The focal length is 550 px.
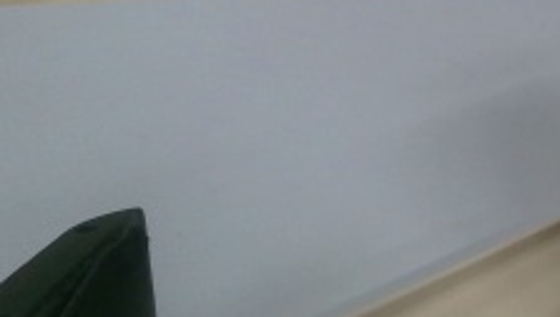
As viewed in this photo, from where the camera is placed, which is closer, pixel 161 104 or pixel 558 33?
pixel 161 104

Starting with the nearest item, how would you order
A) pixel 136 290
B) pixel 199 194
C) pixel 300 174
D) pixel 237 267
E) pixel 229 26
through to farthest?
1. pixel 136 290
2. pixel 237 267
3. pixel 199 194
4. pixel 300 174
5. pixel 229 26

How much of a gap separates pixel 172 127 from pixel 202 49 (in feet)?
0.22

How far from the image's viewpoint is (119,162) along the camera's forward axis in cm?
24.5

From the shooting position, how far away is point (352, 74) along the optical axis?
331mm

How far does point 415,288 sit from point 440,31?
24.0 cm

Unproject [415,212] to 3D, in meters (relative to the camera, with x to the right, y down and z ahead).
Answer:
(0.066, 0.026, 0.258)

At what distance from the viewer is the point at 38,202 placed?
0.22 metres

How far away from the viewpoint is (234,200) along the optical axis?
0.795ft

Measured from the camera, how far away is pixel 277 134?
0.28 metres

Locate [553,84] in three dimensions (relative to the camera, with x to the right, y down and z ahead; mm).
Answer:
(196, -54, 378)

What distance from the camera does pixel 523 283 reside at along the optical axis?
235 millimetres

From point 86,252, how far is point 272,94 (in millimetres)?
229

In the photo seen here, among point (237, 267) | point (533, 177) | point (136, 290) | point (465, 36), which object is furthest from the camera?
point (465, 36)

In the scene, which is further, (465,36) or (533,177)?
(465,36)

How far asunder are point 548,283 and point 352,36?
19.9cm

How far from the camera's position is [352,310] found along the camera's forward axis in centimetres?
20.0

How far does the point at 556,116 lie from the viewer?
1.137ft

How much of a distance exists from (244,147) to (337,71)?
9.3 cm

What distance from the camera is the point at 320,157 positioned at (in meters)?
0.27

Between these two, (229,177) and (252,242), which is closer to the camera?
(252,242)

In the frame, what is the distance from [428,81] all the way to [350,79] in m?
0.06

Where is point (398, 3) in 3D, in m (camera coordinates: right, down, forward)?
(0.089, -0.115, 0.410)
